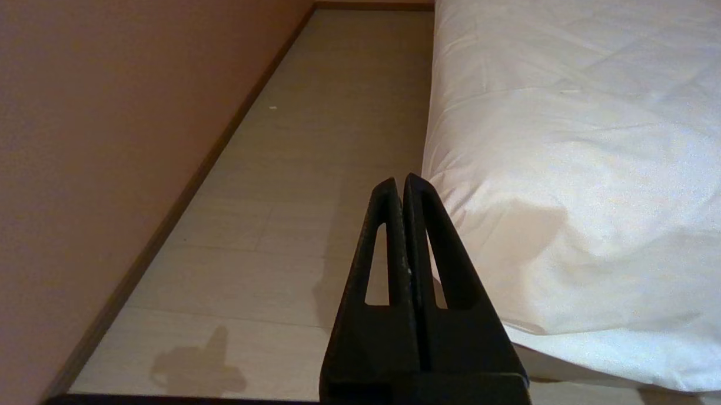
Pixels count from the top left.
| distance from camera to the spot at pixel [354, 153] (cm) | 128 |
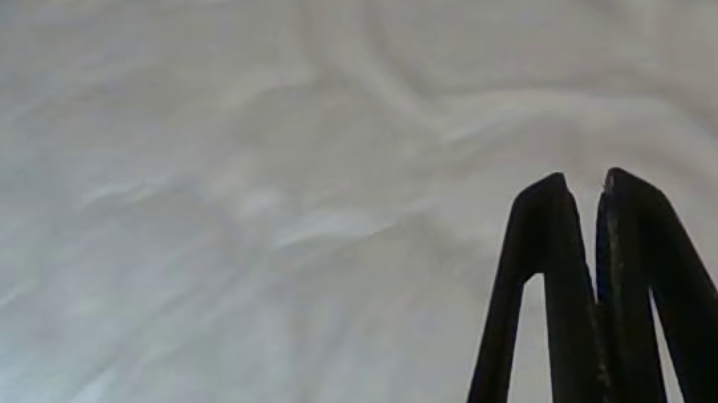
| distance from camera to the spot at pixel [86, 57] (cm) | 118 |
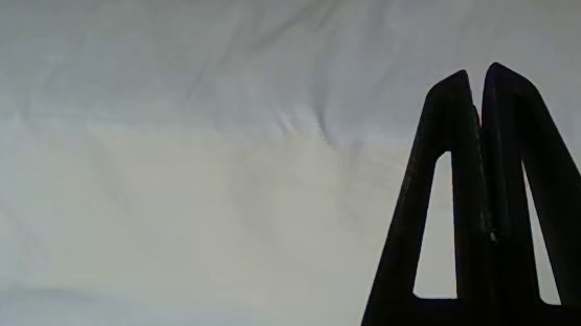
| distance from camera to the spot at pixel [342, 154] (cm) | 38 |
